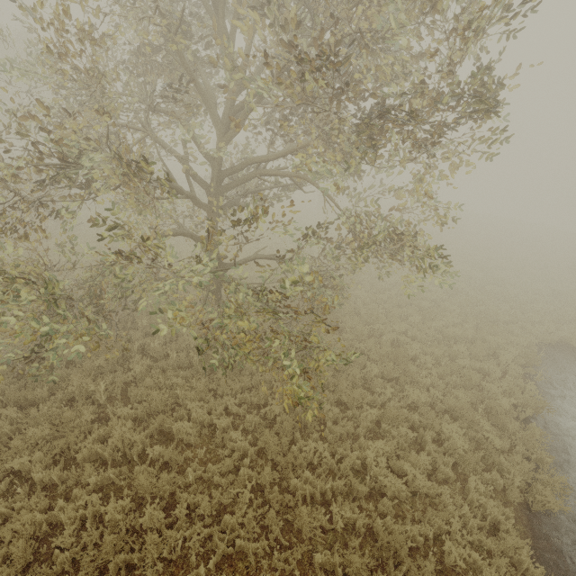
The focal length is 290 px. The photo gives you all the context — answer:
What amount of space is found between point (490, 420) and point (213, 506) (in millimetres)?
7883

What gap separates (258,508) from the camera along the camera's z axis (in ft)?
18.9

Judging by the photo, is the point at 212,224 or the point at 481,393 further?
the point at 481,393

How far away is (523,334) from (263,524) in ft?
42.9

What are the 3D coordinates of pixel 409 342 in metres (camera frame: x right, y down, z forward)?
(4.72, 2.12, 11.23)

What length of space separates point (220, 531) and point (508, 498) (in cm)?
633

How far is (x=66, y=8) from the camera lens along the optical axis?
376 centimetres

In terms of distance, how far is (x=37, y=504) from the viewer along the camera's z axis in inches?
202

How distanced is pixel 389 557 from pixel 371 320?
767cm

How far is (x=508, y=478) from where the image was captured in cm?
694

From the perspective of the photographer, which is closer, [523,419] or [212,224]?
[212,224]

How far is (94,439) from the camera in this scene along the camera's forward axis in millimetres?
6371

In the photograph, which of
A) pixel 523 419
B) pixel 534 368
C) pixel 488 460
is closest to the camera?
pixel 488 460

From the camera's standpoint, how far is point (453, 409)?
845 cm

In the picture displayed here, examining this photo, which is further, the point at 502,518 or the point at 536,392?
the point at 536,392

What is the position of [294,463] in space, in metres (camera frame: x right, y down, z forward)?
(0.15, 3.83, 6.26)

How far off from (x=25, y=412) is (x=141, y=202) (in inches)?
213

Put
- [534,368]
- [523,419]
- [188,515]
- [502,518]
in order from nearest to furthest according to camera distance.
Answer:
[188,515], [502,518], [523,419], [534,368]

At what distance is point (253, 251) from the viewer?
56.8 feet

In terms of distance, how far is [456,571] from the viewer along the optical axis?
17.3 feet

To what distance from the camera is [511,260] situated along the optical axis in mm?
22312

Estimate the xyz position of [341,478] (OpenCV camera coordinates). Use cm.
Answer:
(121, 430, 651)

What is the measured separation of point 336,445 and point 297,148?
7209 millimetres
